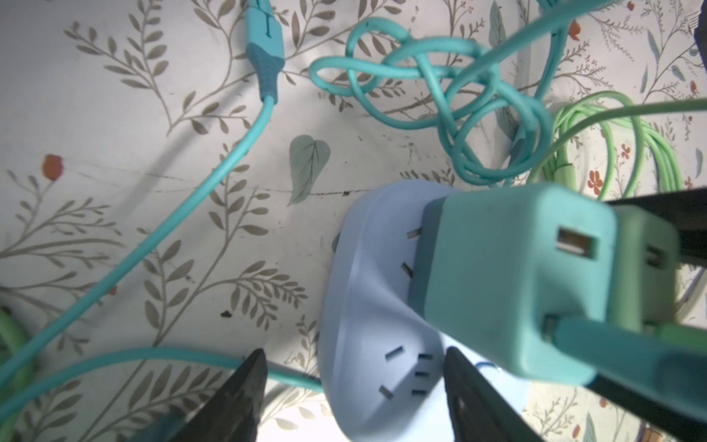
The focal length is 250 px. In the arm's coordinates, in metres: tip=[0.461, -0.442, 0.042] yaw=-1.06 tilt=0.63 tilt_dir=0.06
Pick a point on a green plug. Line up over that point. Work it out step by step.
Green plug: at (643, 268)
Where the gripper would land: (351, 364)
Gap right in the image ≈ 0.054 m
Gap up in the image ≈ 0.036 m
Image right, in the arm's axes = (cos(yaw), sin(yaw)) = (cos(-1.06), sin(-1.06)) = (0.489, -0.872)
Image up, in the arm's axes = (-sin(yaw), cos(yaw)) = (0.872, 0.489)
Move = gap right · image right + gap up · image up = 0.054 · (0.489, -0.872) + 0.036 · (0.872, 0.489) = (0.058, -0.029) m
Goal = tip + move = (0.461, -0.442) + (0.058, -0.029) = (0.519, -0.471) m
Length of the move = √(0.058² + (-0.029)²) = 0.065 m
Lined up already (within 0.02 m)? 0.065 ≥ 0.02, so no
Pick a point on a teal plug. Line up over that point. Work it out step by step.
Teal plug: at (497, 275)
Where the gripper would land: (351, 364)
Gap right in the image ≈ 0.020 m
Gap up in the image ≈ 0.036 m
Image right, in the arm's axes = (cos(yaw), sin(yaw)) = (cos(-1.06), sin(-1.06)) = (0.489, -0.872)
Image up, in the arm's axes = (-sin(yaw), cos(yaw)) = (0.872, 0.489)
Move = gap right · image right + gap up · image up = 0.020 · (0.489, -0.872) + 0.036 · (0.872, 0.489) = (0.041, 0.000) m
Goal = tip + move = (0.461, -0.442) + (0.041, 0.000) = (0.502, -0.442) m
Length of the move = √(0.041² + 0.000²) = 0.041 m
Lined up already (within 0.02 m)? 0.041 ≥ 0.02, so no
